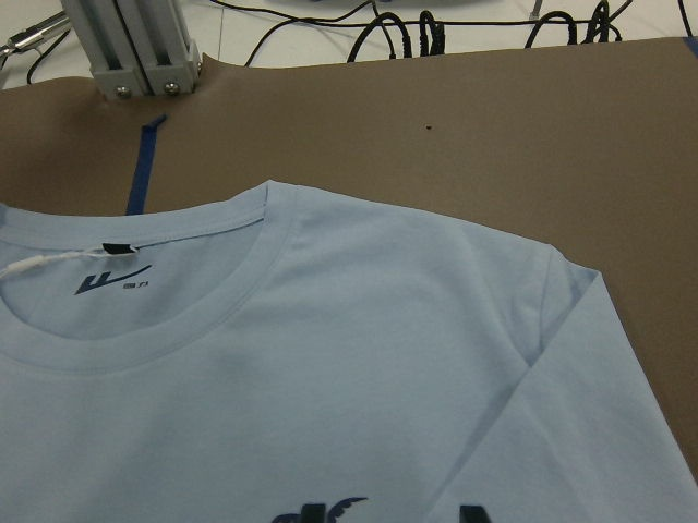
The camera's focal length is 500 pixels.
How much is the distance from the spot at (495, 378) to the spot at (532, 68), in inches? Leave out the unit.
9.8
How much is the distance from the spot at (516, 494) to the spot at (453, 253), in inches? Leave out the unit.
4.8
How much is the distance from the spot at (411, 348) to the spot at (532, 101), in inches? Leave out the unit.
8.2
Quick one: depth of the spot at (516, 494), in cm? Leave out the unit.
20.8
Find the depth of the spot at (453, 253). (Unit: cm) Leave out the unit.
27.7
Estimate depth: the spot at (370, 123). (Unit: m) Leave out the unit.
0.340
